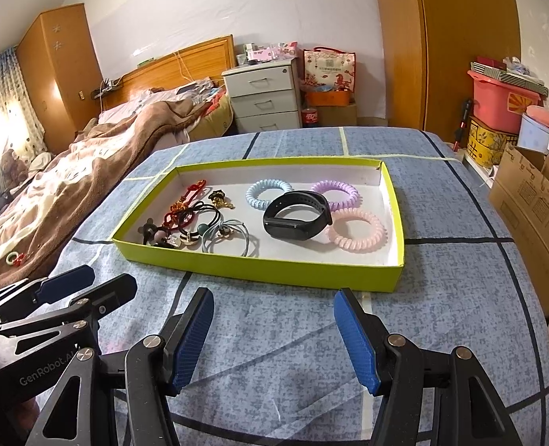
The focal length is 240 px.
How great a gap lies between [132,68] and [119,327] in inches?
93.52

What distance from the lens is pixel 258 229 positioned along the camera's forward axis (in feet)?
0.792

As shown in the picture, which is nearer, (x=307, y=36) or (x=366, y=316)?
(x=366, y=316)

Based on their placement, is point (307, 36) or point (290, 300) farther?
point (307, 36)

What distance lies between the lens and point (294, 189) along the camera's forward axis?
0.936 ft

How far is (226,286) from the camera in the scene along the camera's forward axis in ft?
0.639

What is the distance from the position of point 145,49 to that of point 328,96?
63.34 inches

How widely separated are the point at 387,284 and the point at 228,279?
0.421ft

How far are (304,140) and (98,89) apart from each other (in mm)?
2453

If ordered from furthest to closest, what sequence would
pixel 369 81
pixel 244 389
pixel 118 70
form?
pixel 118 70
pixel 369 81
pixel 244 389

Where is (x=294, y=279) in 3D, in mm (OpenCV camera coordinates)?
(15, 42, 179)

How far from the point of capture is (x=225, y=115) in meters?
1.293

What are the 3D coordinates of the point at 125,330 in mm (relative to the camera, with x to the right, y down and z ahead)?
(-133, 95, 172)

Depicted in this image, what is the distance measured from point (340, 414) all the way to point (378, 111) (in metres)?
1.902

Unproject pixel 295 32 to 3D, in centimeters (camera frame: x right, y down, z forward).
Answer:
(14.8, -133.0, 131.2)

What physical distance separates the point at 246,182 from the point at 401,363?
0.915ft

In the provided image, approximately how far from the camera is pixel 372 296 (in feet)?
0.552

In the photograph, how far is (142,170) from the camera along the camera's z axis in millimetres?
430

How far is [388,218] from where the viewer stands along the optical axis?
21.4 centimetres

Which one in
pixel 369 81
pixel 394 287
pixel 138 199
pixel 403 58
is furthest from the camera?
pixel 369 81

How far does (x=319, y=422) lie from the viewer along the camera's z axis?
10.7cm

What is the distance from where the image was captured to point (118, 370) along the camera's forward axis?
0.193 ft

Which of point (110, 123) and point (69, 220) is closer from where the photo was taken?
point (69, 220)
